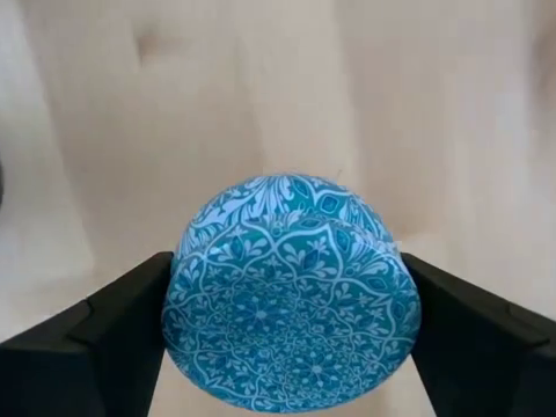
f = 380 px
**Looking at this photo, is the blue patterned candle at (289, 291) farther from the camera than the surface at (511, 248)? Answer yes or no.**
No.

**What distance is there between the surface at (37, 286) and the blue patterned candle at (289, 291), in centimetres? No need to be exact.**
It's about 16 cm.

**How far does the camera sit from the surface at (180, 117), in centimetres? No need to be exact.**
It's 17 cm away.

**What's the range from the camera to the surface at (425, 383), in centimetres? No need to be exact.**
It's roughly 9 cm from the lens.

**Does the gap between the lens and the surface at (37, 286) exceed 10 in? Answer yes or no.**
No.

